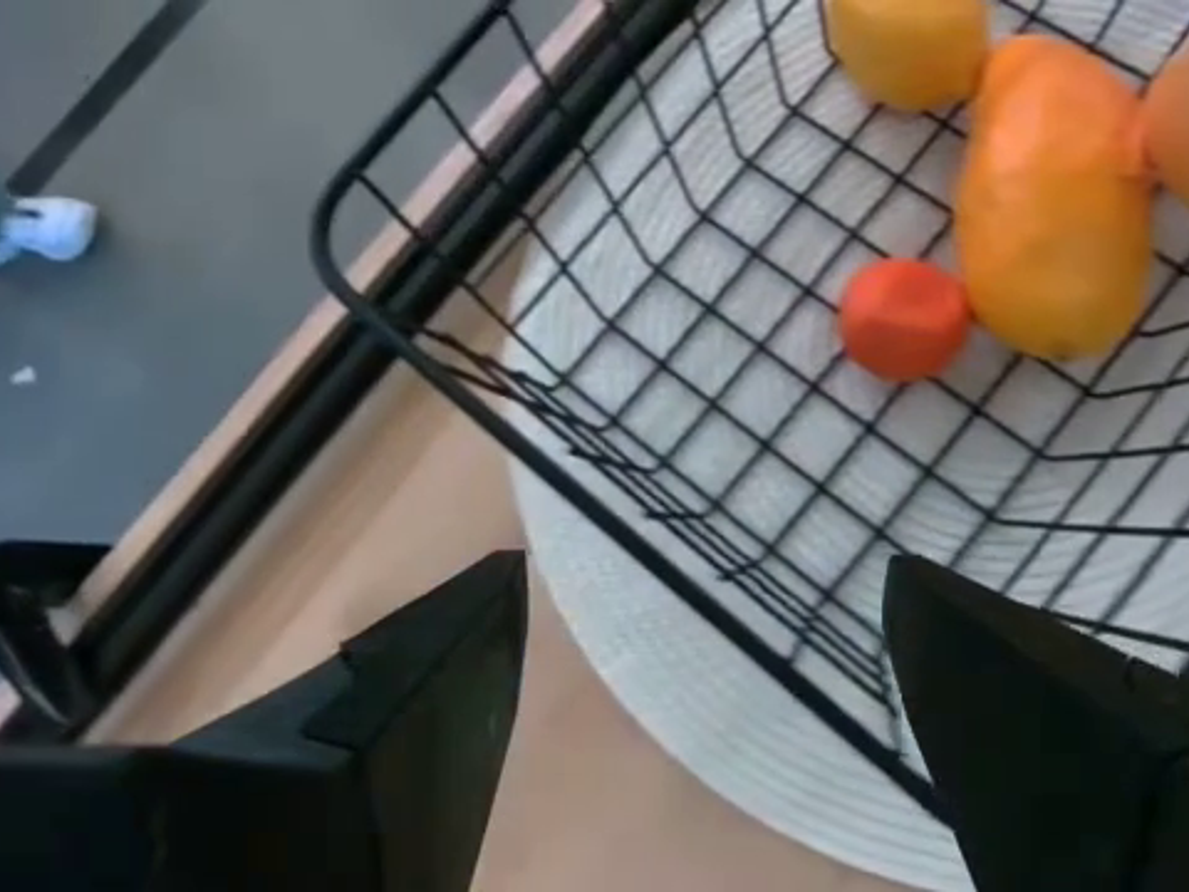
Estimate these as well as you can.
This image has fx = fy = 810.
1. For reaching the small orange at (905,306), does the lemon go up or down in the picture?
down
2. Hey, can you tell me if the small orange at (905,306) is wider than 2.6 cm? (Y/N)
Y
